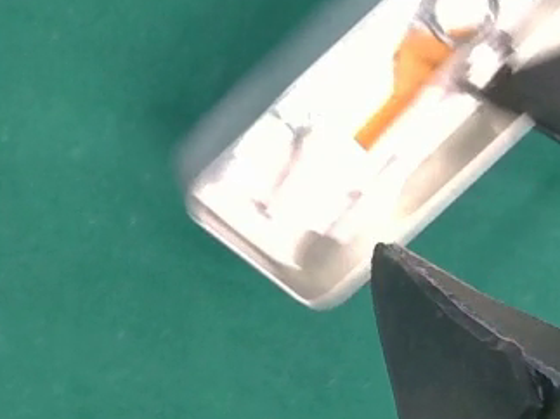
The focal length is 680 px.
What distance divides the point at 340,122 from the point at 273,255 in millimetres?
63

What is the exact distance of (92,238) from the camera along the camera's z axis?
32.9 cm

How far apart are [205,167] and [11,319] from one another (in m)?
0.152

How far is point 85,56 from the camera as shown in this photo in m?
0.306

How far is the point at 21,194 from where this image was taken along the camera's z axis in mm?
314

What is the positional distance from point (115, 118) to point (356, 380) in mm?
198

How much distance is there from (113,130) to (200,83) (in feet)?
0.157

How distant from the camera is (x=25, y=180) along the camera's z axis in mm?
313

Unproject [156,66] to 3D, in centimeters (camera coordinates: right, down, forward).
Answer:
(-5.9, -6.9, 31.7)

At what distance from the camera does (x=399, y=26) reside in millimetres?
257

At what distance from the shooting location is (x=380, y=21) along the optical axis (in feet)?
0.819

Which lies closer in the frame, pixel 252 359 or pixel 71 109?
pixel 71 109

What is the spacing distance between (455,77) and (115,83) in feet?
0.503

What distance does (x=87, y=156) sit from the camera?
31.8 cm

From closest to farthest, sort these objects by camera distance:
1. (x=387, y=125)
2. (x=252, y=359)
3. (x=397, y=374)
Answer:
(x=397, y=374)
(x=387, y=125)
(x=252, y=359)

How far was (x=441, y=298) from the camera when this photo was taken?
11.5cm

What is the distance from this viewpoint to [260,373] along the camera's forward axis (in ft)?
1.230

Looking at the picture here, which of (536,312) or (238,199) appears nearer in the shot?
(238,199)

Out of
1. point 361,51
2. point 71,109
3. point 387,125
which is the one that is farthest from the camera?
point 71,109

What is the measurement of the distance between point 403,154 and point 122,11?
14.4 centimetres

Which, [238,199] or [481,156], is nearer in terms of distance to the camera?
[238,199]

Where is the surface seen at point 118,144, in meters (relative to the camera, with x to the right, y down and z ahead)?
(-0.078, -0.032, 0.321)

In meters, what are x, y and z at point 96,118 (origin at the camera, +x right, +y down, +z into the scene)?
(-0.088, -0.044, 0.315)
